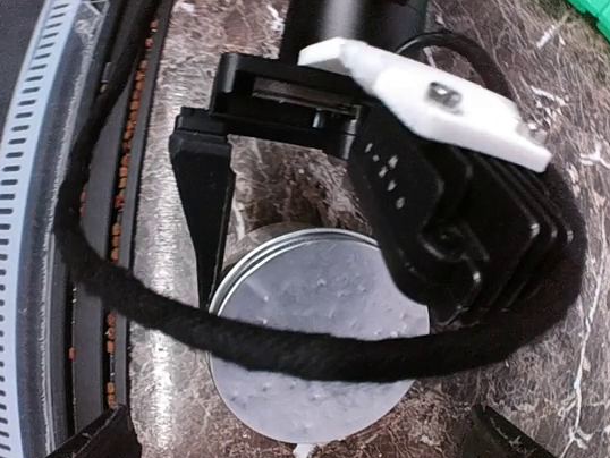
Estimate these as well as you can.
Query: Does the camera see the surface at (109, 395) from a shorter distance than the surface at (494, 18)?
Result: yes
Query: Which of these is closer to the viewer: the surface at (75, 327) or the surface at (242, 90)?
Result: surface at (242, 90)
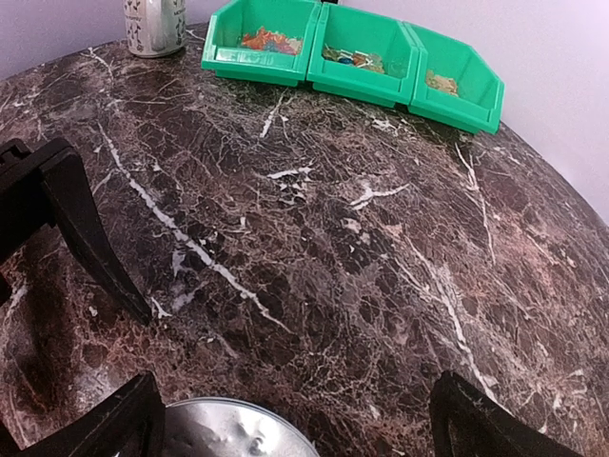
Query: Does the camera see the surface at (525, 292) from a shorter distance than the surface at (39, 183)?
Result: no
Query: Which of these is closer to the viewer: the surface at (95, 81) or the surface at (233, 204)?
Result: surface at (233, 204)
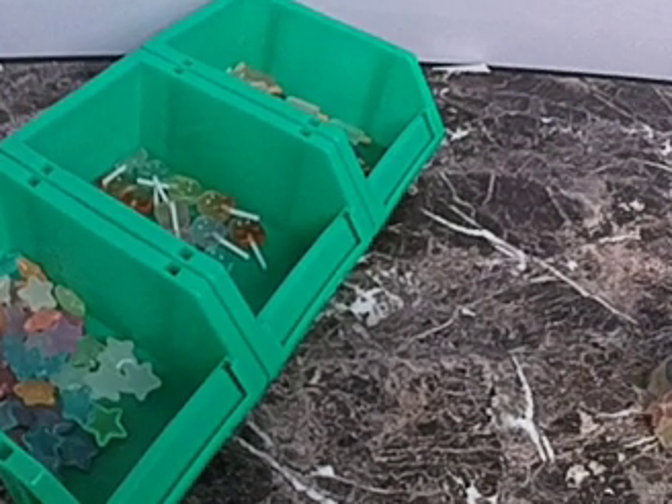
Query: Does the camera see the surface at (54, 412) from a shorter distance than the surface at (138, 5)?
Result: yes
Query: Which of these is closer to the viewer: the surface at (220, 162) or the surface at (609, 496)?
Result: surface at (609, 496)
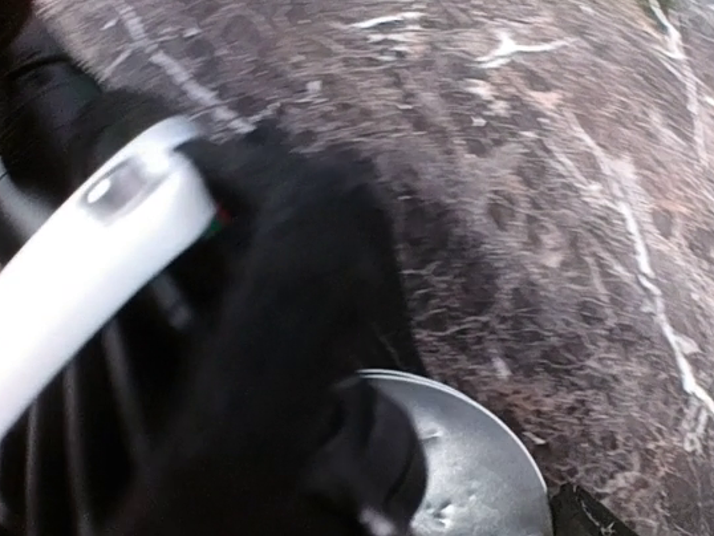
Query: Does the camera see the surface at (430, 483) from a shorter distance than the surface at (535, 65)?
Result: yes
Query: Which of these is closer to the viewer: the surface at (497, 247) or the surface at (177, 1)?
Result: surface at (497, 247)
